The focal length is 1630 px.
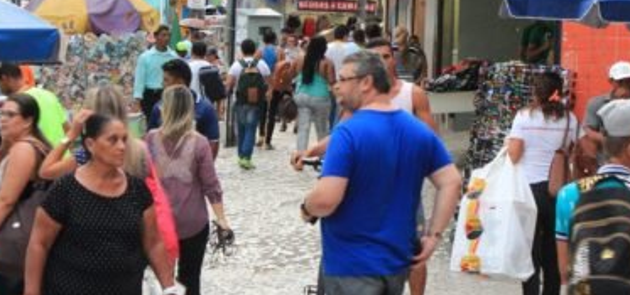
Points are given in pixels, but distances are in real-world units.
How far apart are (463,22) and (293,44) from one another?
2960mm

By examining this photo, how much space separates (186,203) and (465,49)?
17451 mm

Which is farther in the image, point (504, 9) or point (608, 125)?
point (504, 9)

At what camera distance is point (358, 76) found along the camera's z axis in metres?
7.44

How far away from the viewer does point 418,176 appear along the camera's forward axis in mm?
7488

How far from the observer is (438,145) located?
299 inches

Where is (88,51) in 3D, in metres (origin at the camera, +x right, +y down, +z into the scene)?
(-3.13, -1.33, 22.53)

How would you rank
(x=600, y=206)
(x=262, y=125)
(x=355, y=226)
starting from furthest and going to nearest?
1. (x=262, y=125)
2. (x=355, y=226)
3. (x=600, y=206)

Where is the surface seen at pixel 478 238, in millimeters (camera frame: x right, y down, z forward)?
(988, 550, 9787)

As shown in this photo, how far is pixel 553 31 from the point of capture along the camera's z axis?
56.9 ft

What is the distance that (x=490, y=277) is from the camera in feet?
32.1

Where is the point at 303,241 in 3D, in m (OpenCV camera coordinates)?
(-0.11, 0.86, 14.79)

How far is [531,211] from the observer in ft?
32.1

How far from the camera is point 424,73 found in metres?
21.2

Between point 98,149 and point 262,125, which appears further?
point 262,125

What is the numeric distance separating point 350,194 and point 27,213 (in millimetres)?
1722

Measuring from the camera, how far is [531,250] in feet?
32.4

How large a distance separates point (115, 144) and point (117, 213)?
30 centimetres

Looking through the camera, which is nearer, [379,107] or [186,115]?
[379,107]

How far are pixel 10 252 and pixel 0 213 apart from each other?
0.66ft

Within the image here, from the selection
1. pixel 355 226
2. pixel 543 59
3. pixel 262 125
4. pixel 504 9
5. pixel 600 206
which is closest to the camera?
pixel 600 206

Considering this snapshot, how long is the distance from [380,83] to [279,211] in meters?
9.40

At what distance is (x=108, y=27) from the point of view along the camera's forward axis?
19.3m
